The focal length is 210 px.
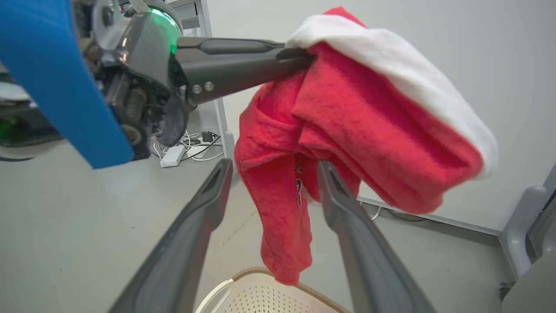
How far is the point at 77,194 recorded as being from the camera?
39.81 inches

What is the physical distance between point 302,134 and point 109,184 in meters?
1.299

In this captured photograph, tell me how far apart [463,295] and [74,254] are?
3.868 feet

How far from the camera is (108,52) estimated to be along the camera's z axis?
8.4 cm

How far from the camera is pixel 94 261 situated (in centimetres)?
66.8

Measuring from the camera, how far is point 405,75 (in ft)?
0.259

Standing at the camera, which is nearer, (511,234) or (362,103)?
(362,103)

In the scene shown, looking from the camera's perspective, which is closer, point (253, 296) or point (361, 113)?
point (361, 113)

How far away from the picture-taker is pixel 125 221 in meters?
0.820

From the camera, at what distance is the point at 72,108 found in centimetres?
6.3

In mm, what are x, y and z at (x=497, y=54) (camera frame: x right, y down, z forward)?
(463, -212, 418)

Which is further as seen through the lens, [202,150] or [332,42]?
[202,150]

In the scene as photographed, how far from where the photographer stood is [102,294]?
0.571 metres

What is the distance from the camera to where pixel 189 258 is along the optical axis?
63 mm

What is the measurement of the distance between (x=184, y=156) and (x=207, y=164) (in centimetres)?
19.2

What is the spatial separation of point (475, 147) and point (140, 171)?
1.361 metres

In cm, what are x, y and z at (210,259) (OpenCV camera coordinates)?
(-20.1, 31.6, 64.3)

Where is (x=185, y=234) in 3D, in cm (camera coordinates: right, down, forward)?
(-2.9, 2.5, 6.7)

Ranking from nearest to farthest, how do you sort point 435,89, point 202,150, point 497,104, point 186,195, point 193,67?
point 435,89 < point 193,67 < point 497,104 < point 186,195 < point 202,150

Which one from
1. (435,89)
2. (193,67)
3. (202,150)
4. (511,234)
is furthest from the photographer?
(202,150)

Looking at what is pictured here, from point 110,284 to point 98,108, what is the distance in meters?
0.783

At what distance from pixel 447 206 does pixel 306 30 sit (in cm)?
72.6

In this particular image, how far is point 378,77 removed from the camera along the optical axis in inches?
3.47
